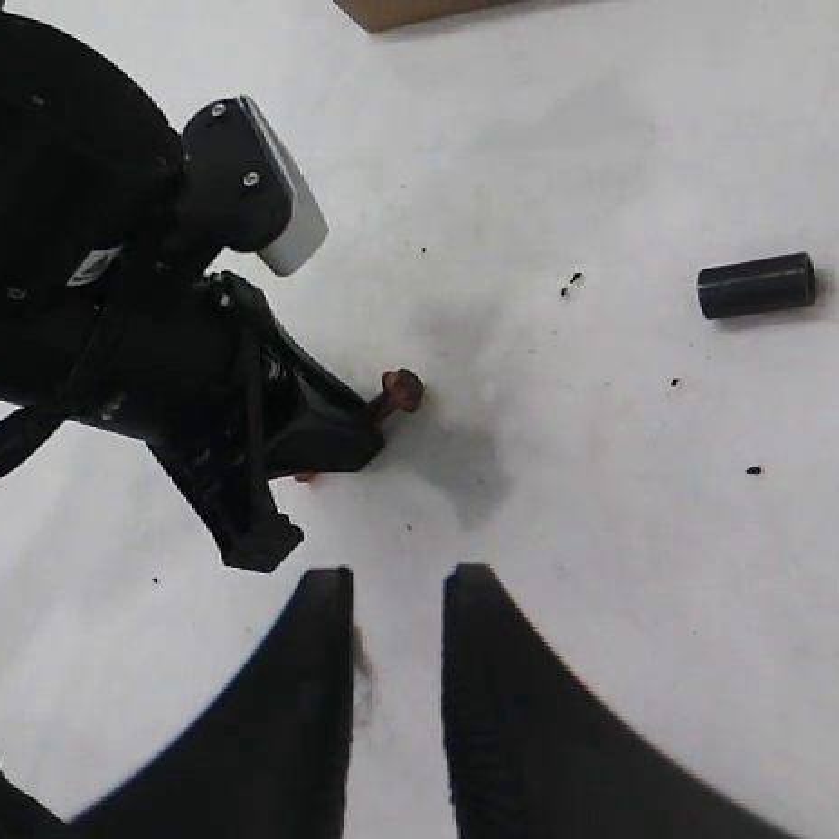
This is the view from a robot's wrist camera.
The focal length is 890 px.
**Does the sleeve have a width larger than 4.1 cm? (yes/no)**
No.

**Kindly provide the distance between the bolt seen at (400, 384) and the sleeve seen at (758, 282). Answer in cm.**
The Euclidean distance from the bolt to the sleeve measures 14.2 cm.

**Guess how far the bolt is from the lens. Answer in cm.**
In this image, the depth of the bolt is roughly 36.8 cm.

